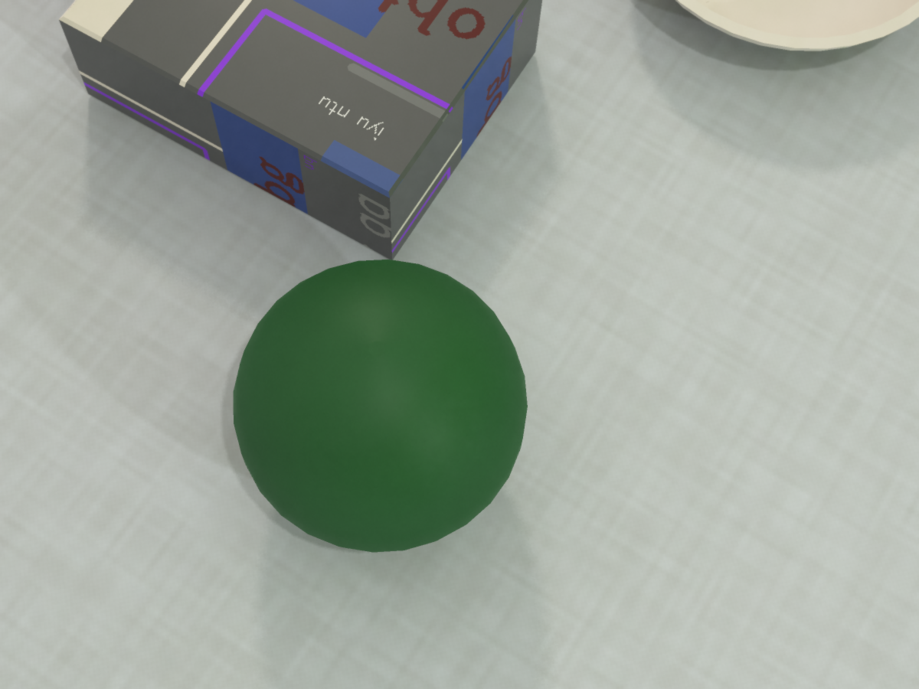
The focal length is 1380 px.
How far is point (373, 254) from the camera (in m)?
0.313
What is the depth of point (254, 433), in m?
0.252
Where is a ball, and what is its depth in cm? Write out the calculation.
Position in the image: (380, 405)
Endpoints: (236, 381), (524, 429)
Size in pixels = √((524 − 236)² + (429 − 381)²) = 292 px
True size ≈ 5.5 cm
Depth = focal length × true size / size in pixels = 1380 × 5.5 / 292 = 26.0 cm
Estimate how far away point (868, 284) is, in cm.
31.4
